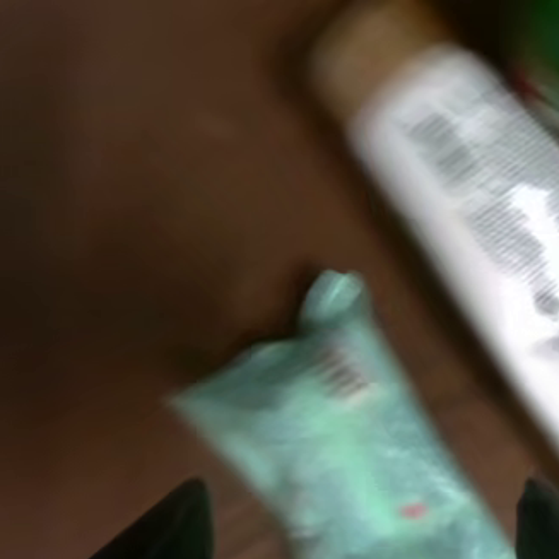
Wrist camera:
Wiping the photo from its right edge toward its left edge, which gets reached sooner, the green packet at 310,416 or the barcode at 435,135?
The barcode.

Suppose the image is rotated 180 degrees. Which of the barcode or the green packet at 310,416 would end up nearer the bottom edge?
The barcode.

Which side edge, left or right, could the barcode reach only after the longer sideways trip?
Left.

